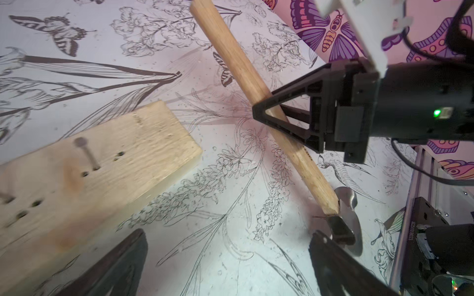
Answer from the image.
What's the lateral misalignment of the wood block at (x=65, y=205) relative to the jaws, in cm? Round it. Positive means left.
12
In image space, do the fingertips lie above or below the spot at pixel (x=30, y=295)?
above
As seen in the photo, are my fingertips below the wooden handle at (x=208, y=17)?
yes
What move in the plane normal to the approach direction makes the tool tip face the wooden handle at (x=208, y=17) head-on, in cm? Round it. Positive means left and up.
(2, 12)
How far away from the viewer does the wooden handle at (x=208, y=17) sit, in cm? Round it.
18
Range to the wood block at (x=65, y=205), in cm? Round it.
13
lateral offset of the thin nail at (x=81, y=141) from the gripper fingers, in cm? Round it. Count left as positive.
13
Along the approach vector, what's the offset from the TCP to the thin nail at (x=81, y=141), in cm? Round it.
7
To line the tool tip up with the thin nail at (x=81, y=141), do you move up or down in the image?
up
